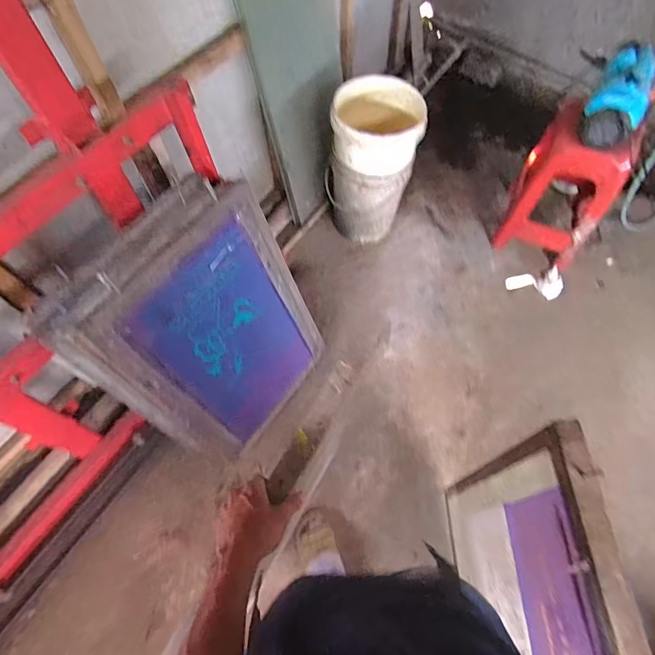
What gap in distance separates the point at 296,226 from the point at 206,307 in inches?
34.89

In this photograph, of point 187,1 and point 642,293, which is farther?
point 642,293

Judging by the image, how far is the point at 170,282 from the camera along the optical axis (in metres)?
0.927

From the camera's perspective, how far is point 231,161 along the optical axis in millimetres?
1467

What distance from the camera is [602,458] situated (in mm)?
1441

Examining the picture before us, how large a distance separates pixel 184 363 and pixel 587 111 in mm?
1377

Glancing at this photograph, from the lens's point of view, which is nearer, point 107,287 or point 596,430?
point 107,287

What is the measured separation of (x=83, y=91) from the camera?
2.604ft

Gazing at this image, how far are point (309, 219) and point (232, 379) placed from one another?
89.8 cm

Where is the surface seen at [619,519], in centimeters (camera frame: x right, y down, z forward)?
(95.8, 63.1, 135.9)

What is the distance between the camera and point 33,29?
0.685 meters

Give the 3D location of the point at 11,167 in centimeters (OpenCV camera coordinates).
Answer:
(-67.2, -34.0, 89.0)

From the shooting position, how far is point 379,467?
134.4 cm

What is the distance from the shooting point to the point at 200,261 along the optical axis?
38.12 inches

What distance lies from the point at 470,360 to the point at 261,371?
778 millimetres

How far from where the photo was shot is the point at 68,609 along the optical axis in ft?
3.773

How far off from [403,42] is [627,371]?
1.740 meters

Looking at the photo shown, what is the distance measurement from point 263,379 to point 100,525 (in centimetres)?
63.6

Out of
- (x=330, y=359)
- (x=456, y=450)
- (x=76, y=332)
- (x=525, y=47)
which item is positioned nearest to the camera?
(x=76, y=332)

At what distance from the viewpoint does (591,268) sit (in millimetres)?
1668

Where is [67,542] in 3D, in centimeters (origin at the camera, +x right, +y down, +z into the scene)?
(-74.3, 61.4, 117.9)

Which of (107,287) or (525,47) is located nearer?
(107,287)

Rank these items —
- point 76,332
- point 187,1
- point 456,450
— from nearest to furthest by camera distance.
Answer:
point 76,332 → point 187,1 → point 456,450
